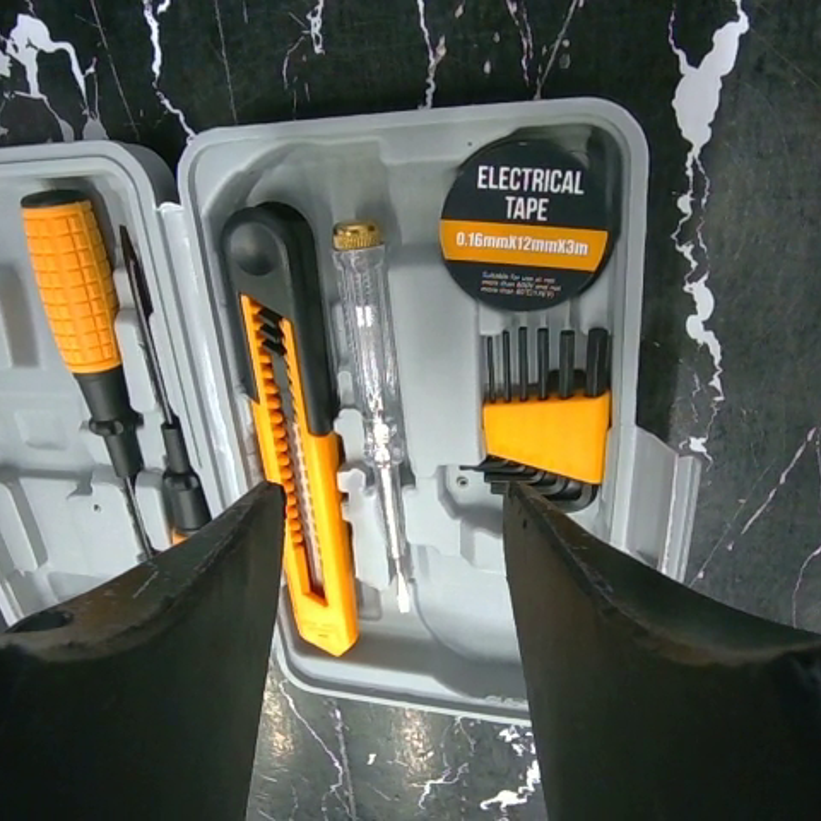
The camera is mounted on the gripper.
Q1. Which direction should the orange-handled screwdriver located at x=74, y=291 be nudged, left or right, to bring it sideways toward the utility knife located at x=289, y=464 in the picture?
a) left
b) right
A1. b

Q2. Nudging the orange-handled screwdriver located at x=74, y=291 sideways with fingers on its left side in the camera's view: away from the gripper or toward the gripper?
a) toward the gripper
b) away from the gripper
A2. a

